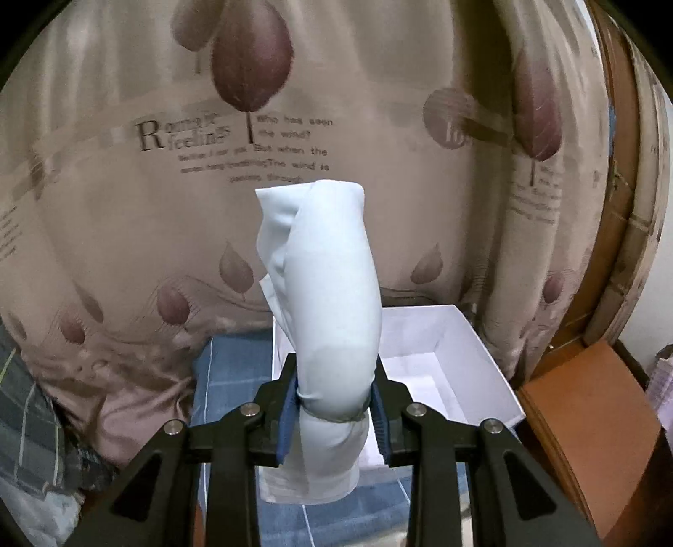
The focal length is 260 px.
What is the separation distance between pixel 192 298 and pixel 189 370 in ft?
0.668

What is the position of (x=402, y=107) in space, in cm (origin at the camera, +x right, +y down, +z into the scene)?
(7.5, -19.6, 22.0)

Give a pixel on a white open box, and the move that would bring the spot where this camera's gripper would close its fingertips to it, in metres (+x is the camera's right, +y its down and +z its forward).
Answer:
(463, 337), offset (0.205, 0.039, 0.234)

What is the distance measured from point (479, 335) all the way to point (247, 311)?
16.99 inches

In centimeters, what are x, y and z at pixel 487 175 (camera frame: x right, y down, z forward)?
(21.4, -15.8, 28.7)

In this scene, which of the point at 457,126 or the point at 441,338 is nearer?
the point at 457,126

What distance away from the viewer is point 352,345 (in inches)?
3.87

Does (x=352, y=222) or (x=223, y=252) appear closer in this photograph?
(x=352, y=222)

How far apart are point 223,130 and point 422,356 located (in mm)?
443

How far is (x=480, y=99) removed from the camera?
0.701 feet

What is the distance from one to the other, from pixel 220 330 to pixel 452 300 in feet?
1.508

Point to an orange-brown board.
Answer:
[589, 421]

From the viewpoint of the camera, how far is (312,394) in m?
0.098

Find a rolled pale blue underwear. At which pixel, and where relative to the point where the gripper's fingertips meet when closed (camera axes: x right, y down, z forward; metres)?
(326, 295), offset (-0.002, -0.033, -0.032)

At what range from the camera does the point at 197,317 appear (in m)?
0.427

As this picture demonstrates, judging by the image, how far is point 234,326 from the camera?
0.460 meters

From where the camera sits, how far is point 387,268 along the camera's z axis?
1.222ft

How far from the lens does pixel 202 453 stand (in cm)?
6.4

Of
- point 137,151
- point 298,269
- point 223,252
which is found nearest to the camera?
point 298,269

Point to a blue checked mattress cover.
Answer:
(231, 379)

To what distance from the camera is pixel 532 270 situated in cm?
29.8
